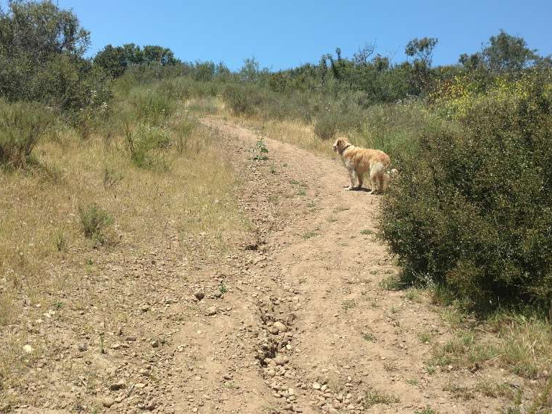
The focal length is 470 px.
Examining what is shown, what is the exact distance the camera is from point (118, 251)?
20.6 feet

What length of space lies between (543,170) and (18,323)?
540cm

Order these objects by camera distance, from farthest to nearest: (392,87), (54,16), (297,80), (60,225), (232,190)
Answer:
1. (297,80)
2. (392,87)
3. (54,16)
4. (232,190)
5. (60,225)

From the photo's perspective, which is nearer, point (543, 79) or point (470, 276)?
point (470, 276)

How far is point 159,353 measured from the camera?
468 centimetres

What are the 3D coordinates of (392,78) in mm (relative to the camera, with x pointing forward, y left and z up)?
(20632, -4998, 5541)

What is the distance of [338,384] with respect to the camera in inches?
172

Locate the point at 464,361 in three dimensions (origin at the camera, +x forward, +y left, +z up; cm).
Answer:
(422, -165, -135)

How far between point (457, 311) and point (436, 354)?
2.43 ft

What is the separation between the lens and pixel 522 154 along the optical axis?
517 cm

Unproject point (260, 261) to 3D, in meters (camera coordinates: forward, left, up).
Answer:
(7.11, 0.24, -0.83)

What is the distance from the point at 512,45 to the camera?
111 feet

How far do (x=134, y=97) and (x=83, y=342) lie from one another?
11099 millimetres

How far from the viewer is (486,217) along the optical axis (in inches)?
199

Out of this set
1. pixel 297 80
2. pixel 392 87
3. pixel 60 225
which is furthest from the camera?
pixel 297 80

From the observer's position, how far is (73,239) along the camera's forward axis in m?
6.09

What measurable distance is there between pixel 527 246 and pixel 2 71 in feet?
33.7

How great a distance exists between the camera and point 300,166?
1216 centimetres

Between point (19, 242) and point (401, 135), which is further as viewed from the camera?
point (401, 135)

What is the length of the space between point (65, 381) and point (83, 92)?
355 inches

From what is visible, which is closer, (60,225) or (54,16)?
(60,225)

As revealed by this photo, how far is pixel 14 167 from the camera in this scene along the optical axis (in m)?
7.30

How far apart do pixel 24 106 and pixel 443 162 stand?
7381mm
